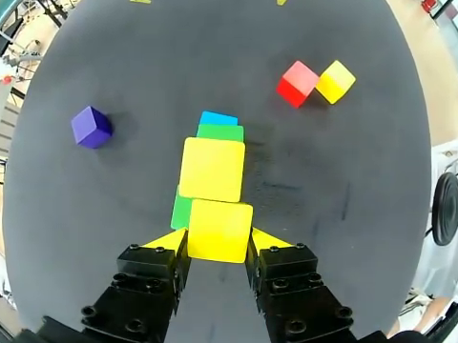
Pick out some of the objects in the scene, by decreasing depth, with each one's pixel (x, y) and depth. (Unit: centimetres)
red cube: [299, 81], 17.2 cm
purple cube: [92, 129], 16.3 cm
blue cube: [207, 116], 16.3 cm
green cube: [204, 131], 12.7 cm
green cube: [181, 209], 12.3 cm

